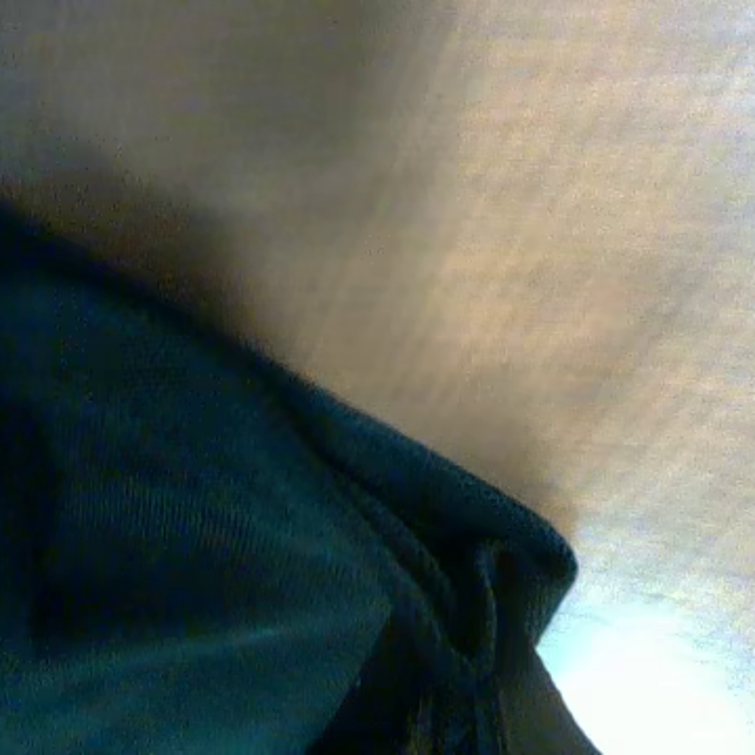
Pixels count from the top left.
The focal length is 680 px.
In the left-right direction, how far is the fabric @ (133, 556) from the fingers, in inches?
Left: 2.3 in

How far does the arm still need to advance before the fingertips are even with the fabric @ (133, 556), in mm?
28 mm

